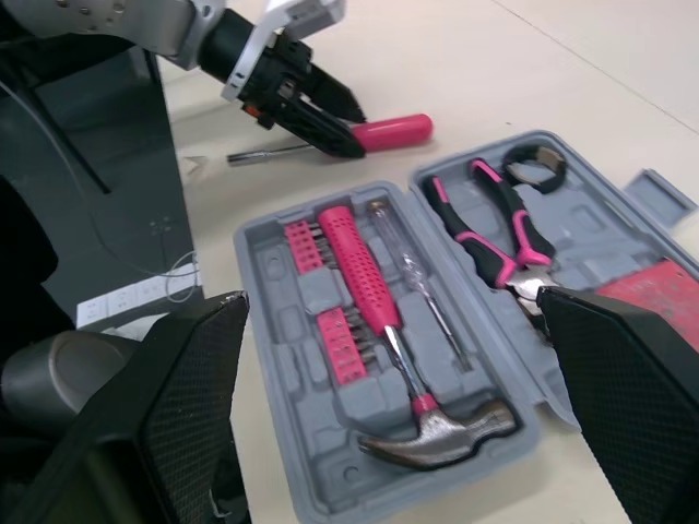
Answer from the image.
Along the viewing direction, how far away is the tool case @ (318, 296) (cm)? Leave out the unit.
Answer: 26.0
How far away does the hammer @ (384, 329) sit from the point where this was shot (cm)? Leave out the unit.
Answer: 24.5
Depth of the spot at pixel (312, 440) from the viewer (cm)? Leave out the unit.
Answer: 21.8
Tell me which of the spot at pixel (450, 454) and the spot at pixel (99, 393) sits nearer to the lens.
Answer: spot at pixel (99, 393)
Compared with the spot at pixel (258, 409), is the spot at pixel (20, 377) farther from the camera? Return a boolean.
Answer: true
I need to know if the spot at pixel (560, 175) is closer than 12 cm to the camera. Return a boolean.
Answer: false
Please give distance of the tool case @ (318, 296) from the hammer @ (384, 329). Report lengths in cm. Leave out the unit.
Answer: 4.5
What is the distance between the camera and the spot at pixel (493, 229) (cm)? Leave out the unit.
Answer: 28.6
